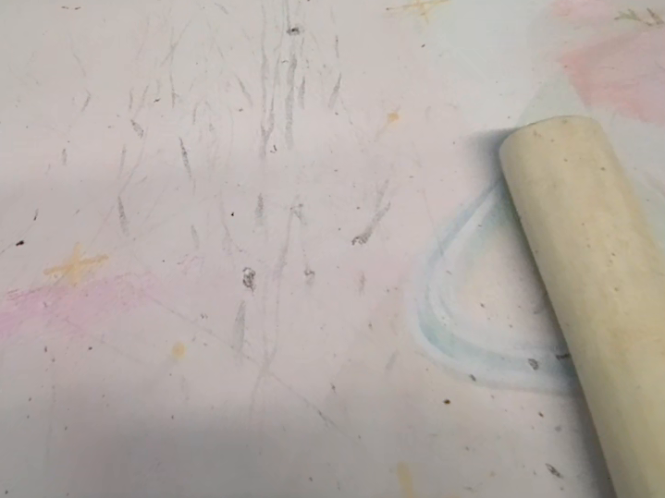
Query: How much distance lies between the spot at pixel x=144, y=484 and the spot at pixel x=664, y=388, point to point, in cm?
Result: The actual distance between the spot at pixel x=144, y=484 and the spot at pixel x=664, y=388 is close to 14 centimetres.
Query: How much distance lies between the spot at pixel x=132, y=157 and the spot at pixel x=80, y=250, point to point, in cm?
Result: The actual distance between the spot at pixel x=132, y=157 and the spot at pixel x=80, y=250 is close to 5 centimetres.
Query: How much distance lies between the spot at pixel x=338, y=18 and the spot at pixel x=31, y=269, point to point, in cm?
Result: The actual distance between the spot at pixel x=338, y=18 and the spot at pixel x=31, y=269 is close to 18 centimetres.
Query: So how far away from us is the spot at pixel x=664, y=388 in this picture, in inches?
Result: Along the camera's viewing axis, the spot at pixel x=664, y=388 is 7 inches out.
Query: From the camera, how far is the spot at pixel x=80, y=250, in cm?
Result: The spot at pixel x=80, y=250 is at a depth of 22 centimetres.
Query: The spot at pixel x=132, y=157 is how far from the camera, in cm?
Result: The depth of the spot at pixel x=132, y=157 is 24 centimetres.
